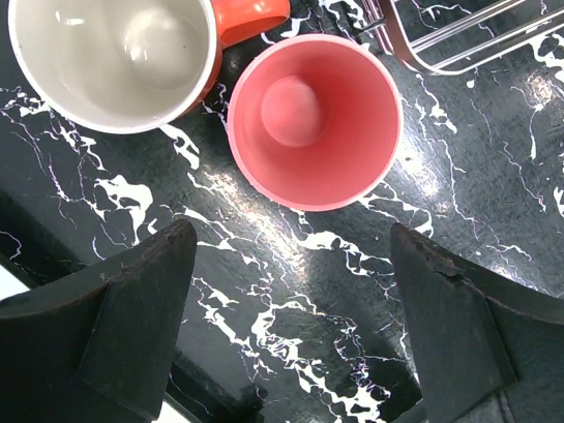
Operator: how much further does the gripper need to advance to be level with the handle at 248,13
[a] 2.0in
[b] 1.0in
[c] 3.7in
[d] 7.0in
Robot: c
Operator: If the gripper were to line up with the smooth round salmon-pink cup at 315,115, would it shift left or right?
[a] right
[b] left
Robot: a
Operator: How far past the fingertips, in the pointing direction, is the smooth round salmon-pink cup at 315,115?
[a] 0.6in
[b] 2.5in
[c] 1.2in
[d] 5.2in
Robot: d
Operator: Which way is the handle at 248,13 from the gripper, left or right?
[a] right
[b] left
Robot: b
